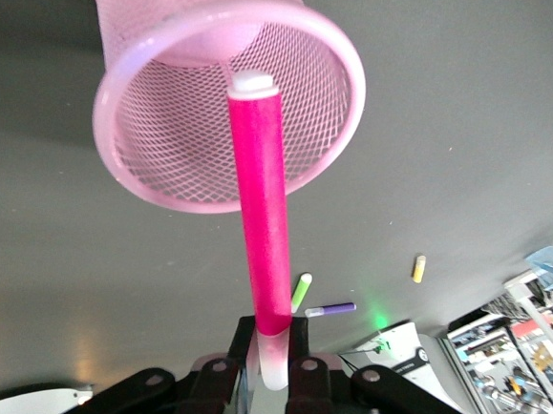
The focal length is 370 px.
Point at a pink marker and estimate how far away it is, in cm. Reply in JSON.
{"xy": [255, 115], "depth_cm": 9.7}
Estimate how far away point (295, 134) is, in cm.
16.3
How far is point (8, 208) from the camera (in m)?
0.24
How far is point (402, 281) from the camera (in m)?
0.75
